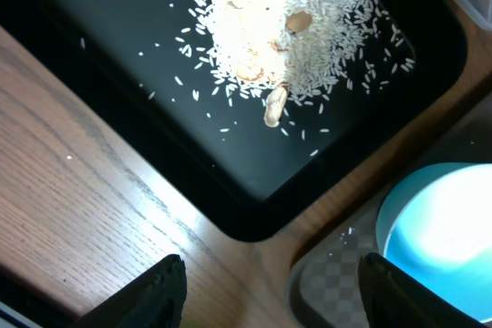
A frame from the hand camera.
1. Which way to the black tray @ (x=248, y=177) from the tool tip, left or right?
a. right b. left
b.
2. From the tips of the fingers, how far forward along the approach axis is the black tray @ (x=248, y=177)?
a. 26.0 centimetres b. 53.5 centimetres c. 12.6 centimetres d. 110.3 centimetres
c.
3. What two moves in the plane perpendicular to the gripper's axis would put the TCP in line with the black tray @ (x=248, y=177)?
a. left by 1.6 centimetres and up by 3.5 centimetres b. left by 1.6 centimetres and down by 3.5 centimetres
b.
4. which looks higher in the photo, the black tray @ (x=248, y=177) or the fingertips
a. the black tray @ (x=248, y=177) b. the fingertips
a.
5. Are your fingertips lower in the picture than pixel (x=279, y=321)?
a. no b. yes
a.
